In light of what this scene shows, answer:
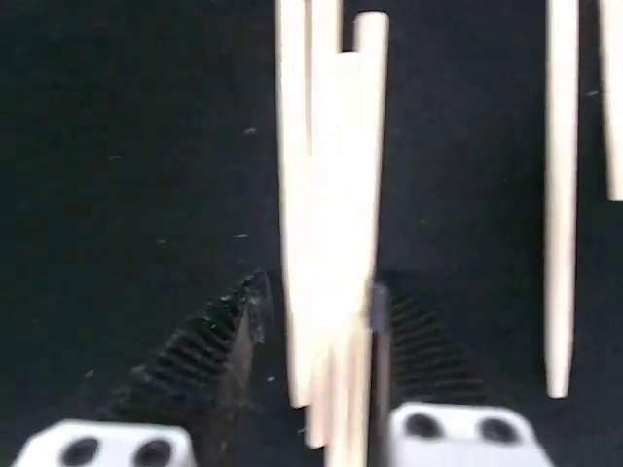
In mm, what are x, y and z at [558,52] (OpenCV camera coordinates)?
(61, -42, 107)

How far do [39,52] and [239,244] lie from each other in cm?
6.4

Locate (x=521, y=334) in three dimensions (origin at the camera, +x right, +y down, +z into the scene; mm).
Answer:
(65, 32, 133)

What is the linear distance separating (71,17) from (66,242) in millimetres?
54

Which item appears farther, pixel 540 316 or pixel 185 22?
pixel 540 316

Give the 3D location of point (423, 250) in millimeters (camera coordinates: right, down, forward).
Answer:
(33, 6, 122)

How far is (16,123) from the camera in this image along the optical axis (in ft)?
0.344

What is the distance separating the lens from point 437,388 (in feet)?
0.283

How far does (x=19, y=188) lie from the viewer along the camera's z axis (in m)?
0.110

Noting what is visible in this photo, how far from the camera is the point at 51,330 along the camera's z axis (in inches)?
4.84

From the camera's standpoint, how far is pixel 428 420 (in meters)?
0.077

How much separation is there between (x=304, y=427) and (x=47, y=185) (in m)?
0.101

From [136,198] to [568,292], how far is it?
0.399 feet

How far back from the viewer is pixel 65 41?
0.328ft

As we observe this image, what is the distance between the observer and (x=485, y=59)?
0.108 meters

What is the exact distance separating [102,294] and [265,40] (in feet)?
0.258

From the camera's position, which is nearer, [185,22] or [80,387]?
[185,22]

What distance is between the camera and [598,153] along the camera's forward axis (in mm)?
116

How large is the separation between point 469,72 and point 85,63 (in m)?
0.091

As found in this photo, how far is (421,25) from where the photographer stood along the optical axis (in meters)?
0.104
